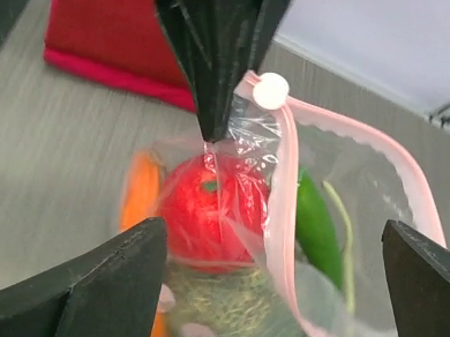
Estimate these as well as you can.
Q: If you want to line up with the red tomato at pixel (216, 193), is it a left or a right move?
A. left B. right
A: A. left
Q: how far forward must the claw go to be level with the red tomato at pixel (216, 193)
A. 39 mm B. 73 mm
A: B. 73 mm
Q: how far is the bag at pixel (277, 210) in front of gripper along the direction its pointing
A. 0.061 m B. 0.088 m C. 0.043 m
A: C. 0.043 m
